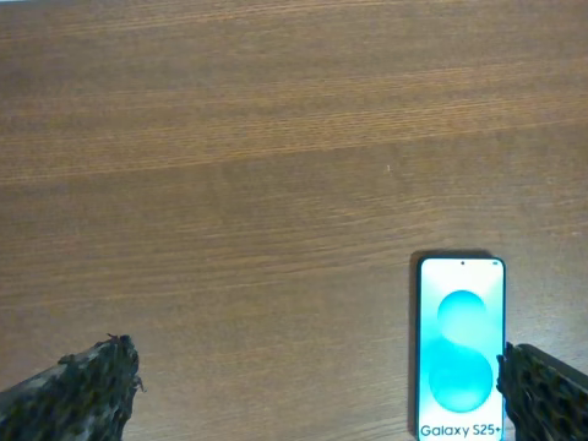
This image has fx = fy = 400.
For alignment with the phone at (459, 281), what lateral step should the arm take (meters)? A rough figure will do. 0.12 meters to the right.
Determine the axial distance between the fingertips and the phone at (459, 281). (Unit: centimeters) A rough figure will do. Approx. 21 centimeters.
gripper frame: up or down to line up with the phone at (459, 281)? Down.
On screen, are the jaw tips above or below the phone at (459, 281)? Below.
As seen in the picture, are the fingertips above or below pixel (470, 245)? Below.
